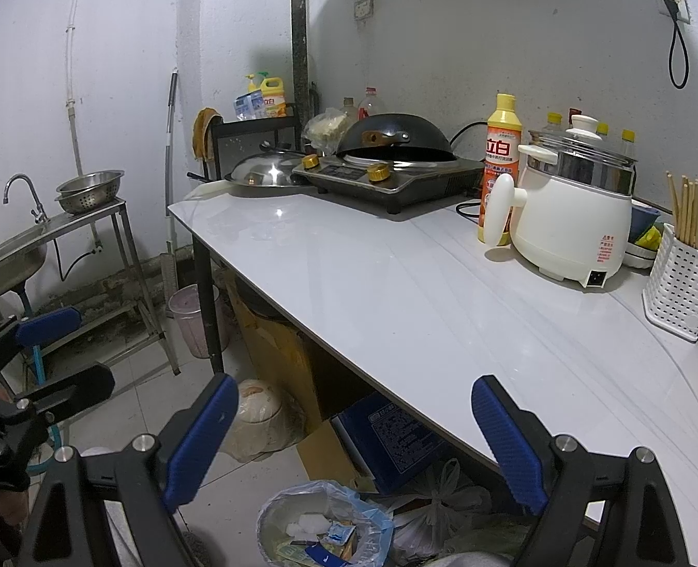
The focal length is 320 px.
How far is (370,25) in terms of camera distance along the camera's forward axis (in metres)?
0.84

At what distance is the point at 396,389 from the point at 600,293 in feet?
1.08

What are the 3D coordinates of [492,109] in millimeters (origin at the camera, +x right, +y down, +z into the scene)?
(380, -465, 689)

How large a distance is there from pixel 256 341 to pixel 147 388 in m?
0.65

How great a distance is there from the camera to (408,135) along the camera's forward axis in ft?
2.15

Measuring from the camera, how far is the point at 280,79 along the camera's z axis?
3.457ft

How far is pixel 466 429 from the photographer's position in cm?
19.4

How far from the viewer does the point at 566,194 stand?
0.30 meters

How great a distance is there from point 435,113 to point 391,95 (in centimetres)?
18.5

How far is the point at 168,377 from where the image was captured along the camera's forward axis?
1153 mm

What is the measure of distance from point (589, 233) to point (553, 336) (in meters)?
0.14

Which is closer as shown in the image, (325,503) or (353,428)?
(353,428)

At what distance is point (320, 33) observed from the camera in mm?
1021

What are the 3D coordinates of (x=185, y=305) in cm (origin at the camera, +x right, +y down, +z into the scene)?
(-71.4, 9.4, 125.5)

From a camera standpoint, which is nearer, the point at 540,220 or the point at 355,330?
the point at 355,330

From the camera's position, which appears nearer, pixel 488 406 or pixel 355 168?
pixel 488 406

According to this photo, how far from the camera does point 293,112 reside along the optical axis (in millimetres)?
1148

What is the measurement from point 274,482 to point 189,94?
157.1cm

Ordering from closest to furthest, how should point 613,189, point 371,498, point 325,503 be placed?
1. point 613,189
2. point 371,498
3. point 325,503

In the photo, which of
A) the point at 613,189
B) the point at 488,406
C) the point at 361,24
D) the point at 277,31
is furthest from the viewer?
the point at 277,31

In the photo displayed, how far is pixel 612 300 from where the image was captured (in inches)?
12.46

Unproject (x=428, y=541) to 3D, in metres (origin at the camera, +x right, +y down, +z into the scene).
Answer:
(0.152, 0.499, 0.448)

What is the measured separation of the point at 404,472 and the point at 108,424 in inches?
45.20
